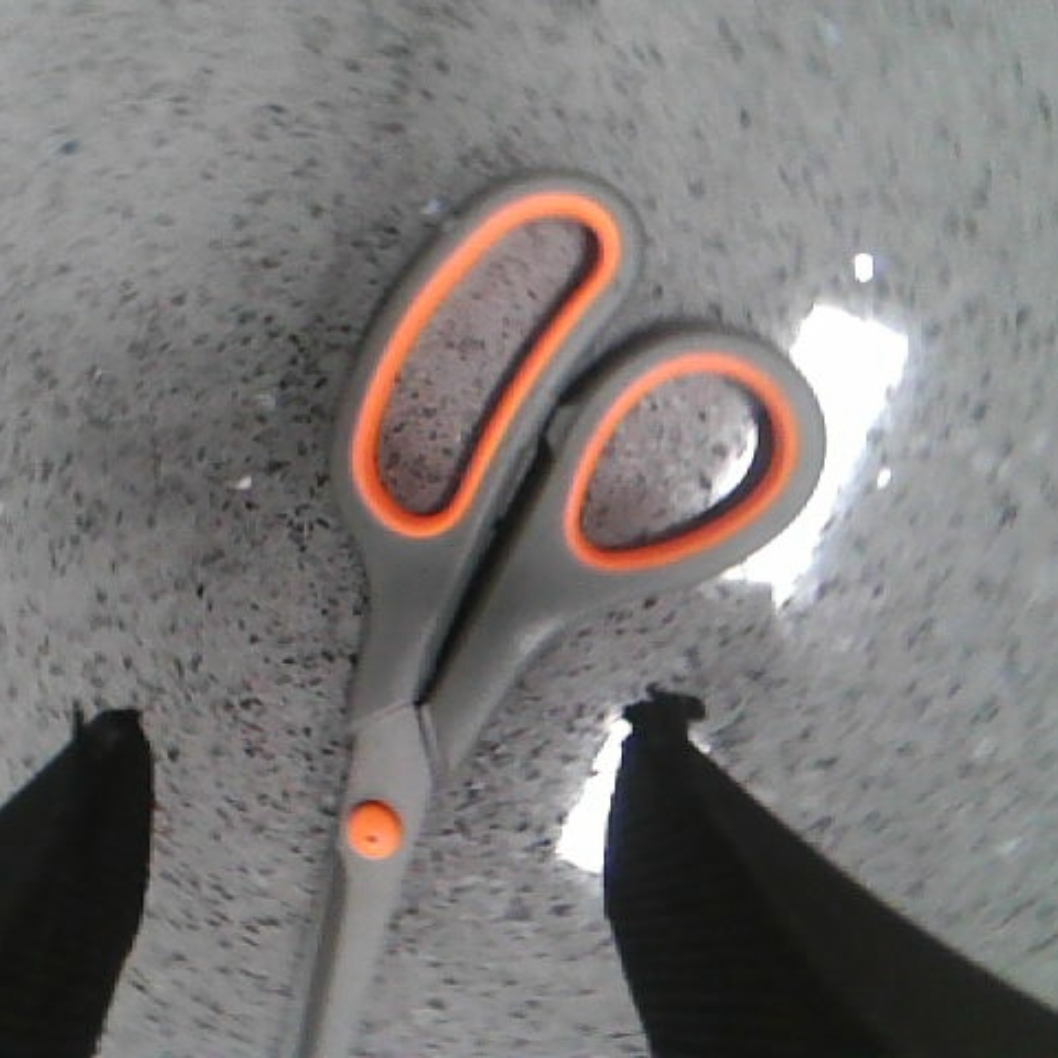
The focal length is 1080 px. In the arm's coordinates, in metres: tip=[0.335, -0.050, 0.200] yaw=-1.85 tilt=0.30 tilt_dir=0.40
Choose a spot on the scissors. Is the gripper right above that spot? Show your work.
Scissors: at (483, 574)
Going straight down, the gripper lands at: (455, 618)
Offset right in the picture: about 0.005 m
Offset up in the picture: about 0.009 m
Picture right, in the arm's axes = (cos(yaw), sin(yaw)) = (cos(-1.85), sin(-1.85)) = (-0.276, -0.961)
Picture up, in the arm's axes = (-sin(yaw), cos(yaw)) = (0.961, -0.276)
Move = offset right * picture right + offset up * picture up = 0.005 * (-0.276, -0.961) + 0.009 * (0.961, -0.276) = (0.007, -0.007) m
New position = tip + move = (0.335, -0.050) + (0.007, -0.007) = (0.342, -0.057) m
Distance to move = sqrt(0.007^2 + (-0.007)^2) = 0.010 m
Lined up (within 0.02 m)? 0.010 < 0.02, so yes
